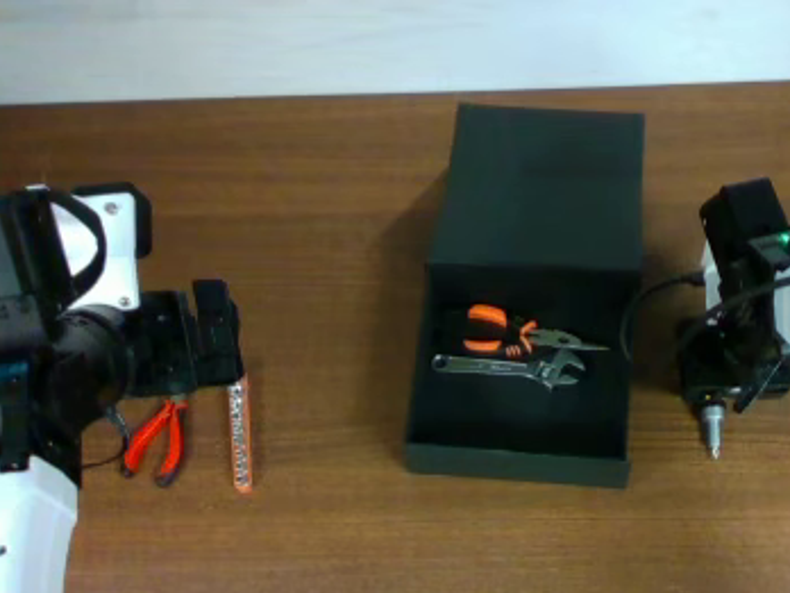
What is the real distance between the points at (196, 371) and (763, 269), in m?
0.382
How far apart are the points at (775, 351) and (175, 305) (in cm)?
44.3
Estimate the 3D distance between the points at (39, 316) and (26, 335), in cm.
1.2
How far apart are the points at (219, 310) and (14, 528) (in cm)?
24.5
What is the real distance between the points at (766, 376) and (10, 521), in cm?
61.3
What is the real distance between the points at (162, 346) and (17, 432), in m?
0.190
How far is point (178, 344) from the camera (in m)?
0.638
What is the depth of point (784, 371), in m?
0.882
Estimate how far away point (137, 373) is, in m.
0.621
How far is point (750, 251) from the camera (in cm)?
73.3
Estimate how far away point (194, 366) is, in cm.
64.4
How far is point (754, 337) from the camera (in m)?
0.794
